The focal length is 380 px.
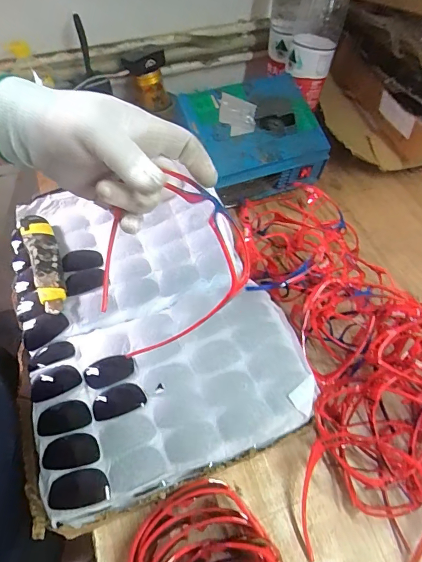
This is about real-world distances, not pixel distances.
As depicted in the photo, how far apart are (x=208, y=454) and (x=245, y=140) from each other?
0.512 m

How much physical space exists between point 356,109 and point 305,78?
0.133 m

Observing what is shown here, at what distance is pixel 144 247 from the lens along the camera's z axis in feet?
1.695

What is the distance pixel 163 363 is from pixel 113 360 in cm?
6.1

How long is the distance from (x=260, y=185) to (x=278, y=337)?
0.340 metres

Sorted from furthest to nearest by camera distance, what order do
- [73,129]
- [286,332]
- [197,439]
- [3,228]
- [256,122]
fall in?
[3,228] > [256,122] > [286,332] > [197,439] > [73,129]

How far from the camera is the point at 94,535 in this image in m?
0.423

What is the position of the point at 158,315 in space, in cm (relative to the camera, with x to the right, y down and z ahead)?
(-6.6, 4.4, 48.1)

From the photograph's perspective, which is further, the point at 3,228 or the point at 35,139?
the point at 3,228

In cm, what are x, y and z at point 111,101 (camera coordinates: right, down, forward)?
(-7.1, -12.7, 26.8)

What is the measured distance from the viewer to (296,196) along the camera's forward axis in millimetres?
729

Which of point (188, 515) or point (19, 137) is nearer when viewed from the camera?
point (19, 137)

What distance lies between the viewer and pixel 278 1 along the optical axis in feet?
2.672

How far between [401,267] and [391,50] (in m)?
0.410

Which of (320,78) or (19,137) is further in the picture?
(320,78)

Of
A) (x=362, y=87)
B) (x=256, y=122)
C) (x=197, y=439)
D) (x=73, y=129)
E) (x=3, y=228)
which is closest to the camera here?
(x=73, y=129)

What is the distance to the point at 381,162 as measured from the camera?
2.434ft

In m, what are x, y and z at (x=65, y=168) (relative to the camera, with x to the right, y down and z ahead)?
(-0.107, -0.083, 0.279)

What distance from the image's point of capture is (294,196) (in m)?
0.729

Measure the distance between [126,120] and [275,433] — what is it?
31.8 cm

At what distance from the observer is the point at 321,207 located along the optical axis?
0.706 m

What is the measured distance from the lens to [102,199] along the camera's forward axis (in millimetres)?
279

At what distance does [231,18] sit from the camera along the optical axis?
0.791m
